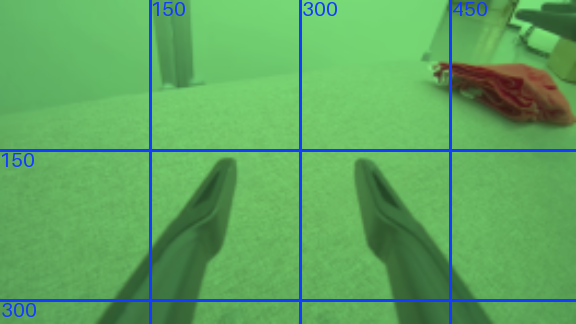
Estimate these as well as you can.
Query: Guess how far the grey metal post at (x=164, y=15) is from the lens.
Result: 0.564 metres
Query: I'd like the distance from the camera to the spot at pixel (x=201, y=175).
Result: 0.218 metres
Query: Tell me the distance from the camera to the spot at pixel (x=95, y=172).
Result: 0.208 metres
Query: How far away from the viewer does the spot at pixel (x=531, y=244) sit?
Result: 0.214 metres
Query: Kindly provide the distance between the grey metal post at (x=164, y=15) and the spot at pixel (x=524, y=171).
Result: 0.625 metres
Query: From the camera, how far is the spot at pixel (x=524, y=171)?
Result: 0.290 metres
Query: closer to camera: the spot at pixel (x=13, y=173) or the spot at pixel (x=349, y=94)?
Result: The spot at pixel (x=13, y=173)
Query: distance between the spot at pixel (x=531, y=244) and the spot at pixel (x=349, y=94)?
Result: 0.240 metres
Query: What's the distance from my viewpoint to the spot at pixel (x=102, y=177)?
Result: 0.204 metres
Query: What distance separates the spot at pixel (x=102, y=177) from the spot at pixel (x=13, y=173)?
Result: 0.062 metres
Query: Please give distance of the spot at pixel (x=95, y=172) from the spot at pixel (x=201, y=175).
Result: 0.074 metres
